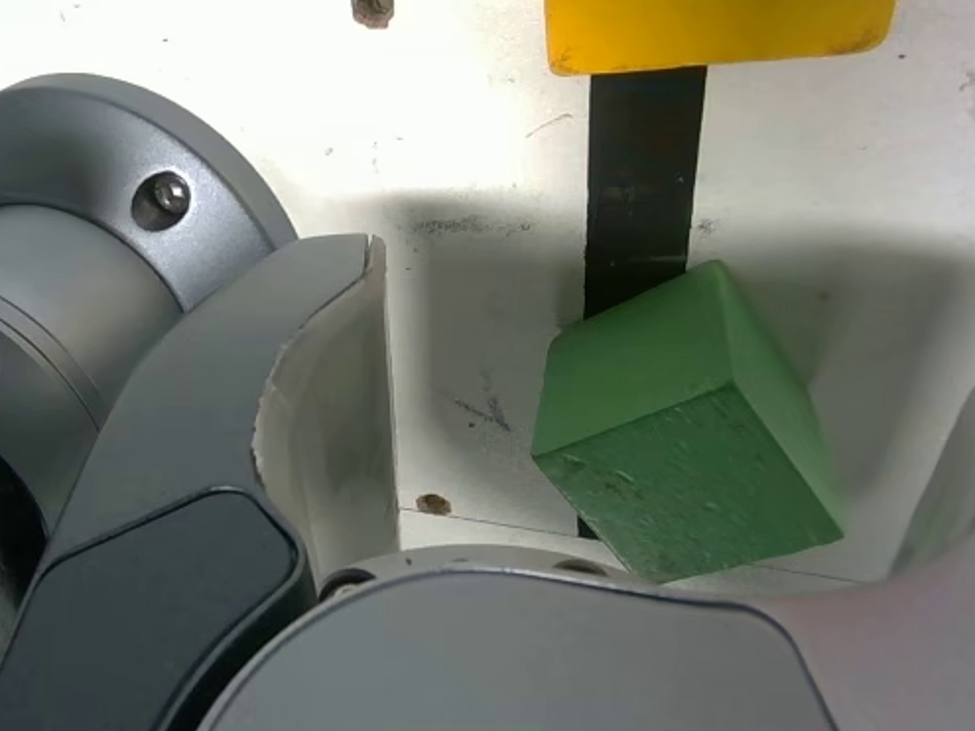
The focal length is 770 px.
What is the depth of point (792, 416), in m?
0.142
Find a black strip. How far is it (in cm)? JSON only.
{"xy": [643, 115], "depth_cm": 14.3}
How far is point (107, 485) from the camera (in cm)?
7.6
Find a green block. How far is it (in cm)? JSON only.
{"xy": [678, 430], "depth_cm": 12.9}
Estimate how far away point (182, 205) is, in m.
0.169
